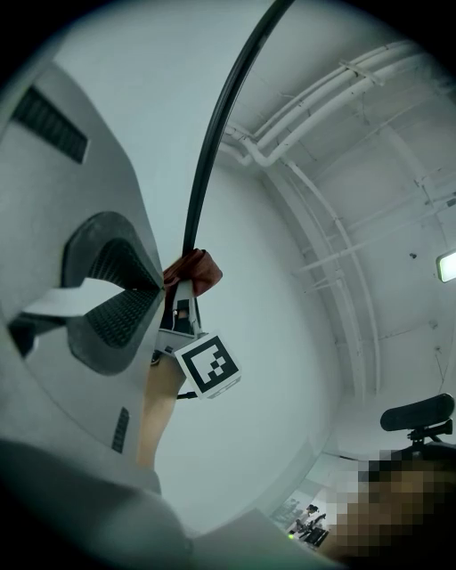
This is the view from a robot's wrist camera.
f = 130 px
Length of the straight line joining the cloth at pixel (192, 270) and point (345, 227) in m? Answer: 1.932 metres
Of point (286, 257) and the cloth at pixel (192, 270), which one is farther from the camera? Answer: point (286, 257)
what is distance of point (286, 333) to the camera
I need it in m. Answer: 1.023 metres
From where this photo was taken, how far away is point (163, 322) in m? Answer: 0.205 metres
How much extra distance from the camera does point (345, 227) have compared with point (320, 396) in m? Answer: 0.176 metres
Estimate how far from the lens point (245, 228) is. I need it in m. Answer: 1.138 metres
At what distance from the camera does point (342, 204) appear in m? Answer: 1.194 metres
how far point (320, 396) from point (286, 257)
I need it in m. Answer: 1.624 metres
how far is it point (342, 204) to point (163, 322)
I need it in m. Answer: 2.071 metres
